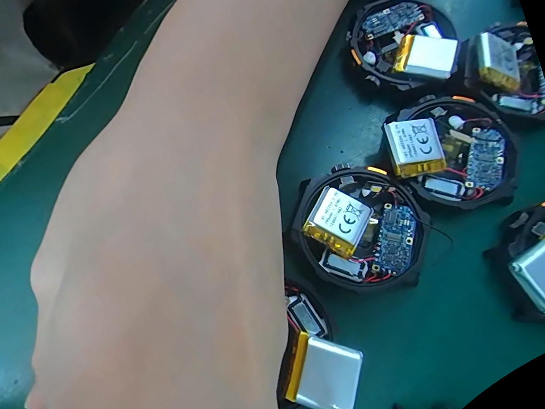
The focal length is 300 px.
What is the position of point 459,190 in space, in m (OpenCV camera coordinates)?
(0.076, -0.006, 0.121)

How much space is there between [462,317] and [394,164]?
68 mm

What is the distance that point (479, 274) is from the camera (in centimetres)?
12.0

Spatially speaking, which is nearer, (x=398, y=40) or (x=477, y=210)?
(x=477, y=210)

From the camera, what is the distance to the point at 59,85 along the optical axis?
0.505 feet

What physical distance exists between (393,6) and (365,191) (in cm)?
9.8

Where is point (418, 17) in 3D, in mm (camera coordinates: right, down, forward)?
(70, -90, 144)

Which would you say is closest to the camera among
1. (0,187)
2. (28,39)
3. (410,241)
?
(410,241)

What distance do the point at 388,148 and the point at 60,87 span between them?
164 millimetres

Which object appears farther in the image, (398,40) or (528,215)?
(398,40)

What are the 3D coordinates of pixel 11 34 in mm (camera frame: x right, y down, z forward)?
(-173, -112, 197)

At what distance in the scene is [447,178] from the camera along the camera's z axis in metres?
0.120

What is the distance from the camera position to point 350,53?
0.141 m

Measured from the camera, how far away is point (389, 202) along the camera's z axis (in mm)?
120

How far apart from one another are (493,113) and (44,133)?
0.206 m

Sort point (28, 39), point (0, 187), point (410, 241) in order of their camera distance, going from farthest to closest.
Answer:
point (28, 39)
point (0, 187)
point (410, 241)

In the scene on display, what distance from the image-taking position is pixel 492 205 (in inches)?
4.64

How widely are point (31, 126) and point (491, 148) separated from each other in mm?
213

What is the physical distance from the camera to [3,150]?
0.473ft

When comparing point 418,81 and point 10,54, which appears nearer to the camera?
point 418,81

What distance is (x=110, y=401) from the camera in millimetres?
51

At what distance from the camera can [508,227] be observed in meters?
0.116
